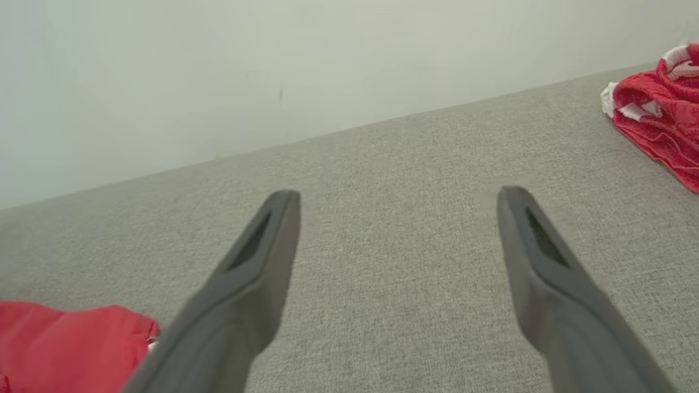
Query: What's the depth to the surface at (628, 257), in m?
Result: It's about 0.236 m away.
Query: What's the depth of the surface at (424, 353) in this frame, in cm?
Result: It's about 22.8 cm away.
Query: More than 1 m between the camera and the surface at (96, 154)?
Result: No
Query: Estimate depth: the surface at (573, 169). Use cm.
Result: Depth: 31.0 cm.
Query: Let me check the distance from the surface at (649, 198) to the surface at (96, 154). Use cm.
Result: 70.7 cm
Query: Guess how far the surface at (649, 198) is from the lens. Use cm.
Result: Its depth is about 26.6 cm.
